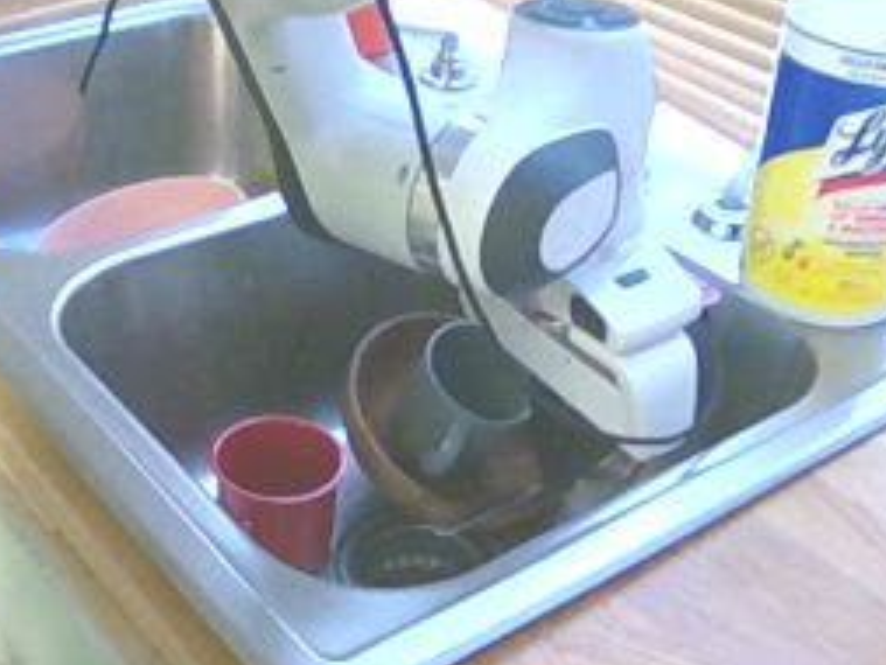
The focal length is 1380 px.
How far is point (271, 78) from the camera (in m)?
0.679
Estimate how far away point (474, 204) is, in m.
0.683
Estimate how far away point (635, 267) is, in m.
0.791
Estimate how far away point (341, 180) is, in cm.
72.9
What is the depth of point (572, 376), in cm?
85.1
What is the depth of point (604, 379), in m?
0.819
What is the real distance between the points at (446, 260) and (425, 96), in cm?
9.2
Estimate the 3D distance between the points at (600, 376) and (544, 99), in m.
0.192
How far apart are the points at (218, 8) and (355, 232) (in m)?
0.150
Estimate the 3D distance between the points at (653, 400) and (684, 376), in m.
0.024
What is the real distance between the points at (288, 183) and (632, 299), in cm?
20.3
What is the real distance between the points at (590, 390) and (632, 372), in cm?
6.2
